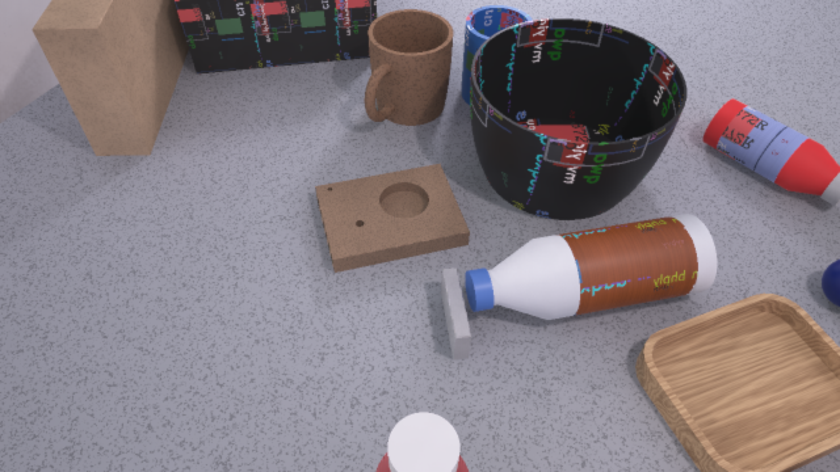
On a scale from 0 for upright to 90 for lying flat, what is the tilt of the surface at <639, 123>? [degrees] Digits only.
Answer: 13
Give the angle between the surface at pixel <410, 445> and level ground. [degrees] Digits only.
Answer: 0
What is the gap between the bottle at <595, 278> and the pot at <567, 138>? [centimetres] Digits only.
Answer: 3.2
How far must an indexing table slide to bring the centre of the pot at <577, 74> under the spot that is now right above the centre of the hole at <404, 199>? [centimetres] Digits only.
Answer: 15.2
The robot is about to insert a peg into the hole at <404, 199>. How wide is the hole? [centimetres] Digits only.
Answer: 4.2
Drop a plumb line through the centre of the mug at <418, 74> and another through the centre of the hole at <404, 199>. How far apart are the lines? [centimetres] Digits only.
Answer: 15.2
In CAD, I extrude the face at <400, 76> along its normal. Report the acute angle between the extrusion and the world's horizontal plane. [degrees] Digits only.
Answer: 1
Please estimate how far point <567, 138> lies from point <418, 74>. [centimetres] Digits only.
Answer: 15.8
